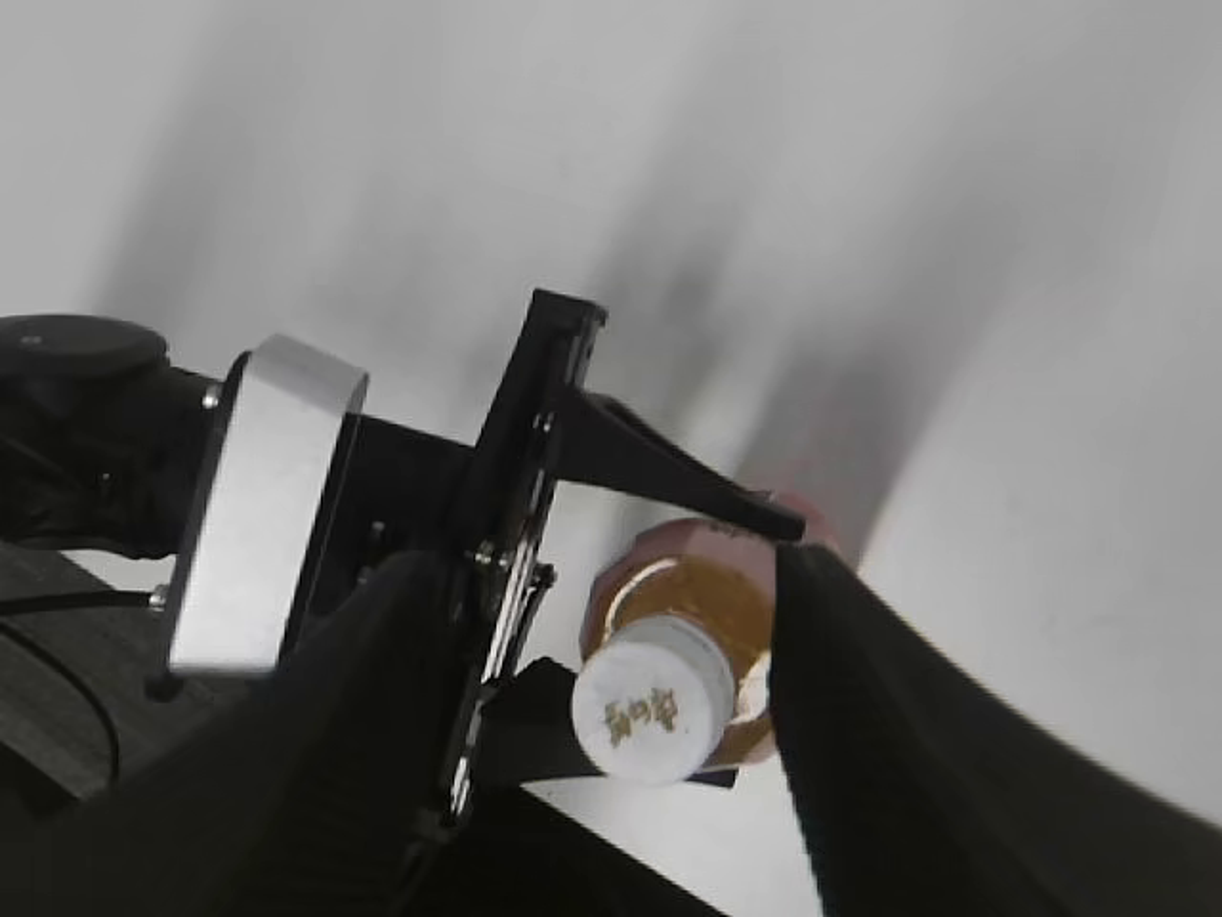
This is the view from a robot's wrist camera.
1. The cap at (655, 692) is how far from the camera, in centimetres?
18 centimetres
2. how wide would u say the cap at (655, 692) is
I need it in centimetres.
3 centimetres
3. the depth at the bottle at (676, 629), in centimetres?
19 centimetres
